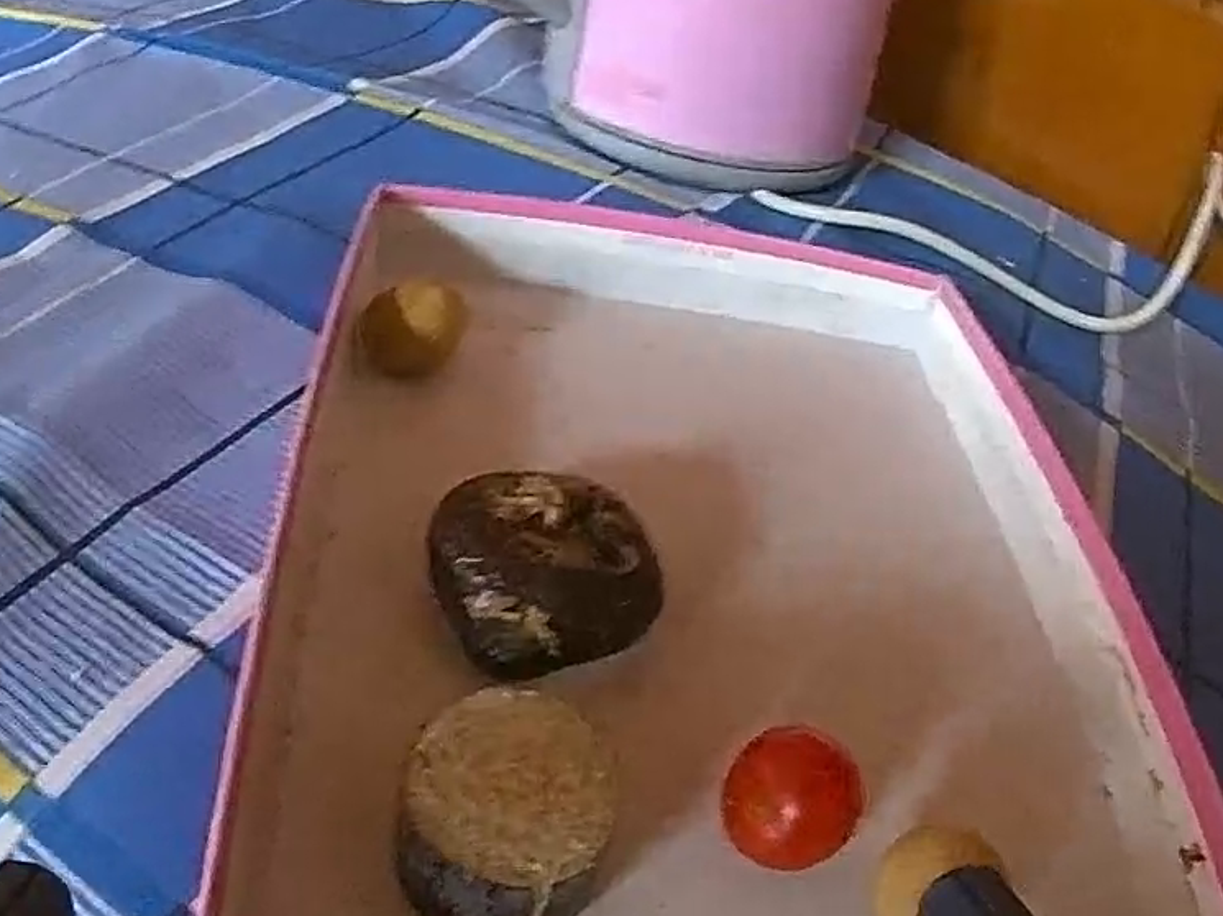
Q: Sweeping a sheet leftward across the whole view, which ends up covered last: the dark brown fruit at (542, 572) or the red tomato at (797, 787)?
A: the dark brown fruit
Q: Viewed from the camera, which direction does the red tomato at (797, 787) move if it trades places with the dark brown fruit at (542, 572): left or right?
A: left
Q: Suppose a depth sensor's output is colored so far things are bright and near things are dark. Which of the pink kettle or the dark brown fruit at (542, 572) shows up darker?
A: the dark brown fruit
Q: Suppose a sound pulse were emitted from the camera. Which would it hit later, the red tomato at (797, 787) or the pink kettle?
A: the pink kettle
